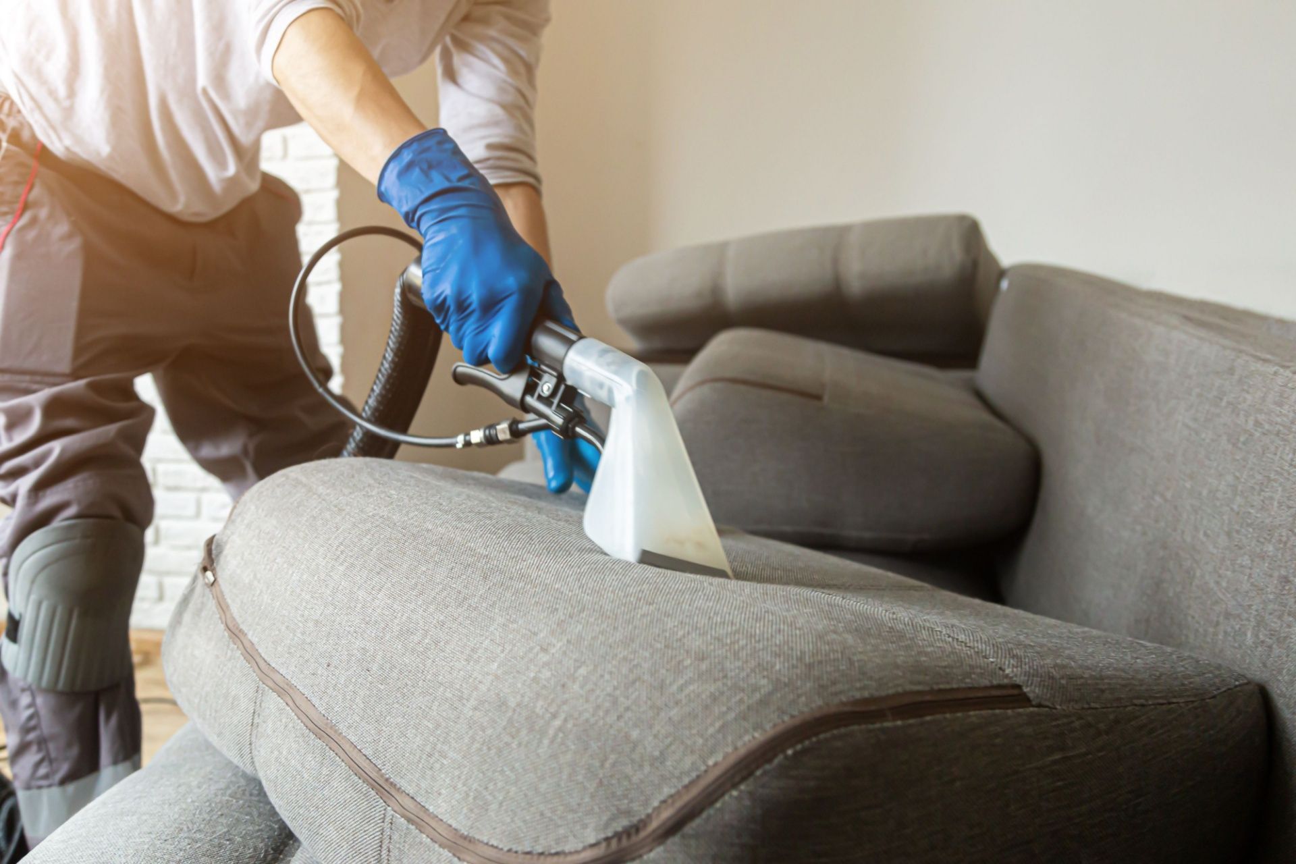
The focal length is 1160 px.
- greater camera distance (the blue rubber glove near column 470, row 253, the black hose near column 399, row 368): the black hose
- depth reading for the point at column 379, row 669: 63.9 centimeters
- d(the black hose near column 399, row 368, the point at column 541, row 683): 59.5 centimeters
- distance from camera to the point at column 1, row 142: 108.3 centimeters
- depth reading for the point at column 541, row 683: 57.2 centimeters
